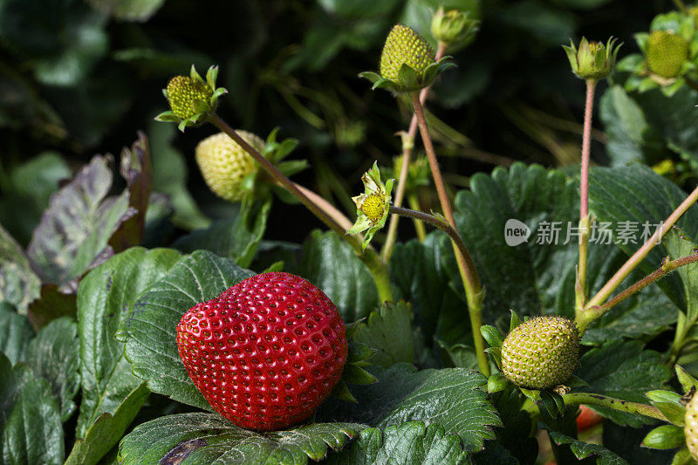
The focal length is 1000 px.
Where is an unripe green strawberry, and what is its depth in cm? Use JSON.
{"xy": [541, 352], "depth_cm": 23.1}
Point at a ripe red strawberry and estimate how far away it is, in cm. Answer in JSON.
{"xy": [264, 350], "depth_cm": 23.8}
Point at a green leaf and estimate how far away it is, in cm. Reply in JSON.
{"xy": [105, 323], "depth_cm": 28.1}
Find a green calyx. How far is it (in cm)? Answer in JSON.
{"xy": [407, 63], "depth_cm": 25.3}
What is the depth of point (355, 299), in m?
0.301
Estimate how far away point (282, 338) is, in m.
0.238
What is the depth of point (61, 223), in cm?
35.3
